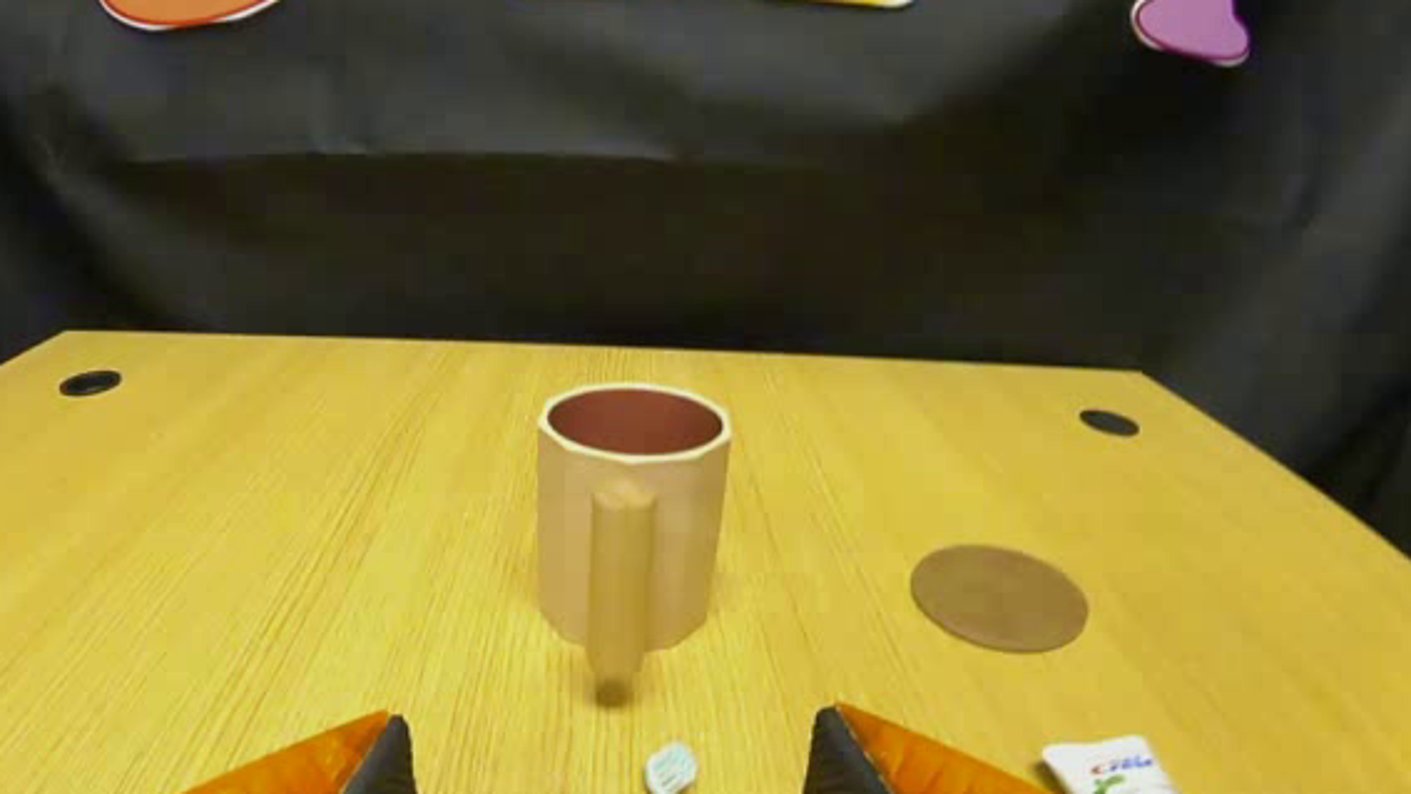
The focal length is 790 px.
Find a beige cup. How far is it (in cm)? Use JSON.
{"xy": [630, 501], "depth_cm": 26.0}
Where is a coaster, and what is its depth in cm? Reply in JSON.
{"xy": [994, 596], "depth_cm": 34.9}
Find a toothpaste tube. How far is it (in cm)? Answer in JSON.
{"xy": [1106, 770], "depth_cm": 21.5}
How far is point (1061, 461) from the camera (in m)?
0.50
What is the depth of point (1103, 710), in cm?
26.6
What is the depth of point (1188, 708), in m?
0.26
